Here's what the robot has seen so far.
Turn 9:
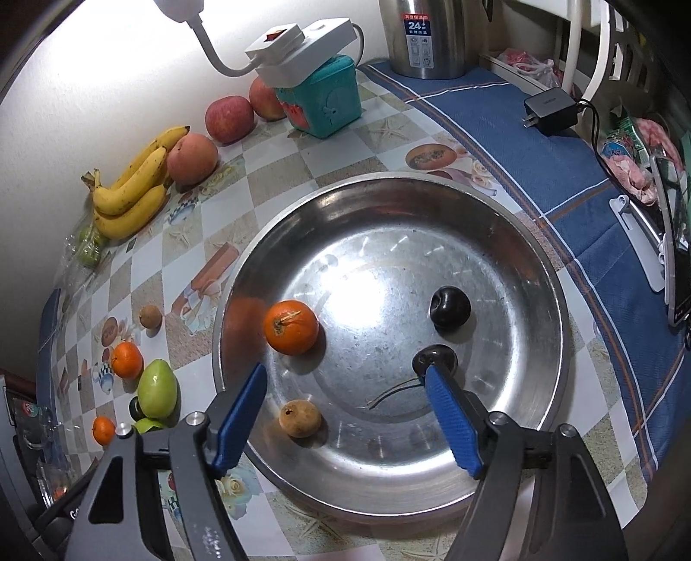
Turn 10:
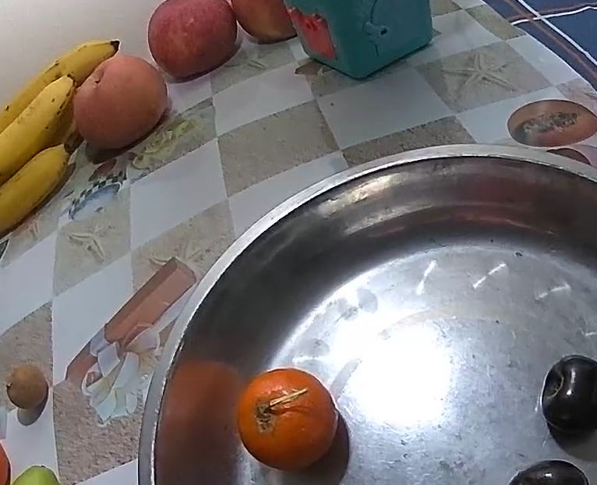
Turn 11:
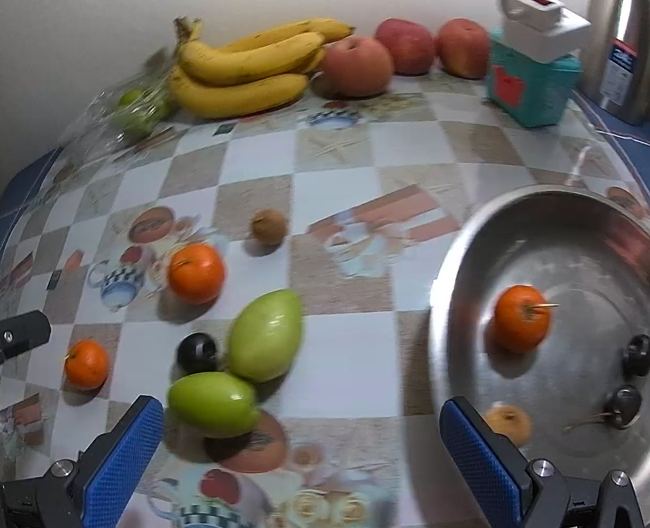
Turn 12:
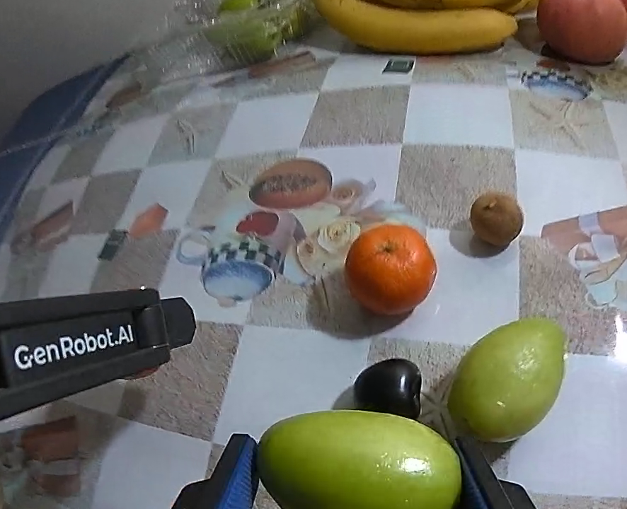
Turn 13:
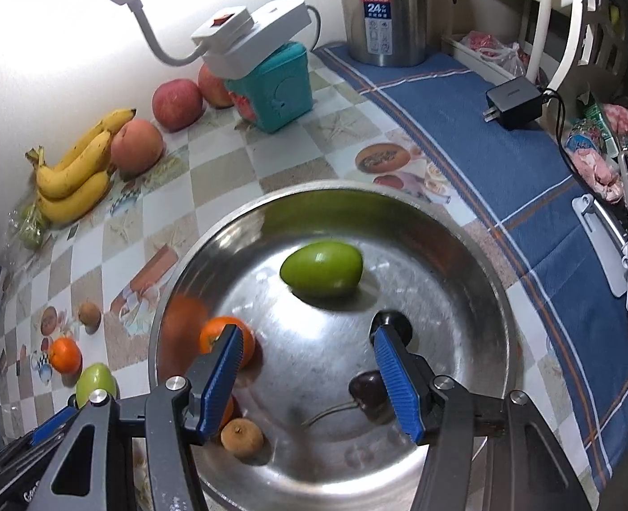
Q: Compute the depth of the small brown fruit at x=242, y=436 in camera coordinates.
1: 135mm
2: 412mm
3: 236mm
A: 1
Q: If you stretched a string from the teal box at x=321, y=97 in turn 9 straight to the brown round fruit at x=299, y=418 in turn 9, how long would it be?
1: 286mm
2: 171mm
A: 1
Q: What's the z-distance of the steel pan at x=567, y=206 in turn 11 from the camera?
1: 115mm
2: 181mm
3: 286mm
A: 2
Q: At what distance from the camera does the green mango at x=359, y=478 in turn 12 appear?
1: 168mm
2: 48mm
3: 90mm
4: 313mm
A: 3
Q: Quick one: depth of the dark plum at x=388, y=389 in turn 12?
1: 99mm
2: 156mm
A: 2
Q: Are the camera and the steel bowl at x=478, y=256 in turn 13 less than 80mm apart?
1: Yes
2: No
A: 2
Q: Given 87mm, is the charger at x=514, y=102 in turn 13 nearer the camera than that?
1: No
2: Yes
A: 1
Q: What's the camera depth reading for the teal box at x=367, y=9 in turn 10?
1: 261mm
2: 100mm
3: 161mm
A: 1
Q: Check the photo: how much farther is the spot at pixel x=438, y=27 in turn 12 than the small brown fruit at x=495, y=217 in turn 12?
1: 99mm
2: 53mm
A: 1
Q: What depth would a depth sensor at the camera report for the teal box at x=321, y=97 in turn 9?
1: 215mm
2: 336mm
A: 1
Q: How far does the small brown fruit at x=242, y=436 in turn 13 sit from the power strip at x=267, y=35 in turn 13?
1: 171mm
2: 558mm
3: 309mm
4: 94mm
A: 3
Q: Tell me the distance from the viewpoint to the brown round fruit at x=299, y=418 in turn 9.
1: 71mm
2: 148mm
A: 2
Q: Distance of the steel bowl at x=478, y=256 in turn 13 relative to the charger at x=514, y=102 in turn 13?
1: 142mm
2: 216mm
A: 2
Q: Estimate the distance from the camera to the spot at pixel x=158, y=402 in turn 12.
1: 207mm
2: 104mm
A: 1
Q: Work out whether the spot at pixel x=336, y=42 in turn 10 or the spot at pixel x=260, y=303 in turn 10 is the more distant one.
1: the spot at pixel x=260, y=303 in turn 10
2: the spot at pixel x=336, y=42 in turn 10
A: 2
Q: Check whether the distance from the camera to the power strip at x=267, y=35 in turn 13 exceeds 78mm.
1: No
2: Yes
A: 2
